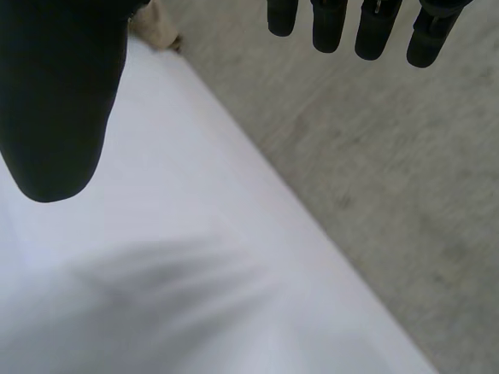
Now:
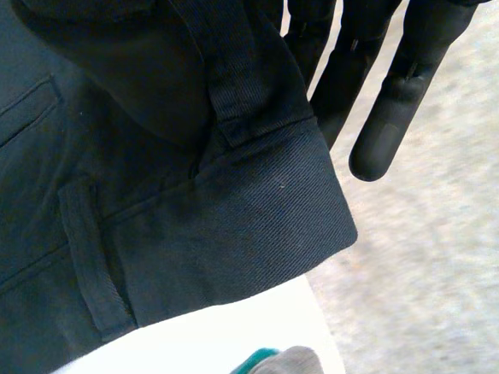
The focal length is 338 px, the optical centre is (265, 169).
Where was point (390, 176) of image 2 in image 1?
[460, 157]
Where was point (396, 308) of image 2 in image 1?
out of view
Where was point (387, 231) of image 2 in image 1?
[479, 223]
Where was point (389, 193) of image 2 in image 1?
[465, 177]
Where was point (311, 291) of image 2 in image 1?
[404, 330]
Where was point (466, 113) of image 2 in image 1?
out of view
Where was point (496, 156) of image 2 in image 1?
out of view
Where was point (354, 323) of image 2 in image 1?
[477, 358]
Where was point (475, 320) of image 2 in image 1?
out of view
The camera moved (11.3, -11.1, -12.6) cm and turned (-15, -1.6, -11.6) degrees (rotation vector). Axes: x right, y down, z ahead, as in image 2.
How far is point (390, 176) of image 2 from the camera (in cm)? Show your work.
Same point in image 1: (460, 157)
Lens distortion: small
Without the rotation = (460, 157) rotated by (15, 1.6, 11.6) degrees = (486, 109)
Parallax in x = 486 - 390 = 96 px
Pixels from centre = 486 - 265 = 221 px
Depth = (focal length * move right - pixels from centre * move ahead) / parallax = (338 * 11.3 - 221 * (-12.6)) / 96 = (3819.4 - (-2784.6)) / 96 = 6604 / 96 = 68.8 cm
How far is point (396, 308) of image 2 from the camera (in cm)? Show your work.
Same point in image 1: out of view, so can't triangulate
Estimated depth: about 68.1 cm
